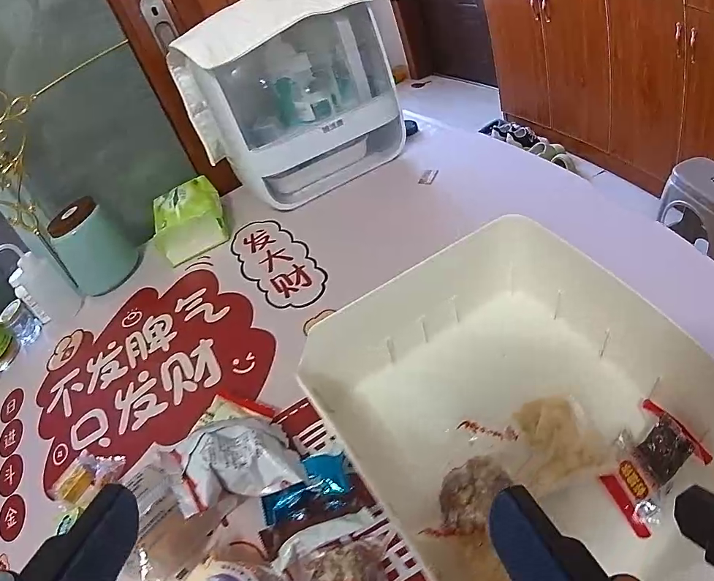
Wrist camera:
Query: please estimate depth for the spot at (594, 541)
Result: 24.9 cm
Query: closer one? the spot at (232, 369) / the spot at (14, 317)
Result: the spot at (232, 369)
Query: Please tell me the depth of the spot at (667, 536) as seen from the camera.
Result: 23.2 cm
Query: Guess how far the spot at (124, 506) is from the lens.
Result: 8.8 cm
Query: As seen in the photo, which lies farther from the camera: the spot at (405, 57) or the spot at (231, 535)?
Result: the spot at (405, 57)
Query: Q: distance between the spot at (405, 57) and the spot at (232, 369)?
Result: 324.6 cm
